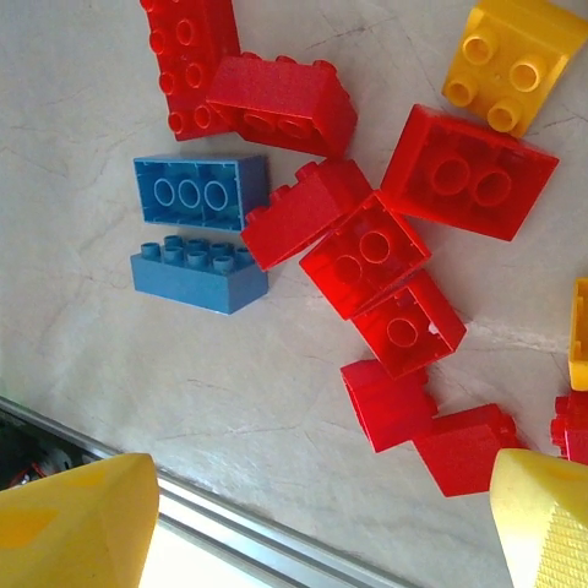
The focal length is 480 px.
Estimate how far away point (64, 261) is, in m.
0.331
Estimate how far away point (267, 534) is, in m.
0.326
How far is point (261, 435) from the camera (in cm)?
29.1
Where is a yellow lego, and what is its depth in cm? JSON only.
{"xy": [518, 45], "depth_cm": 13.7}
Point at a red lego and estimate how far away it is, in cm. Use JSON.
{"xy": [458, 174], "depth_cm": 15.9}
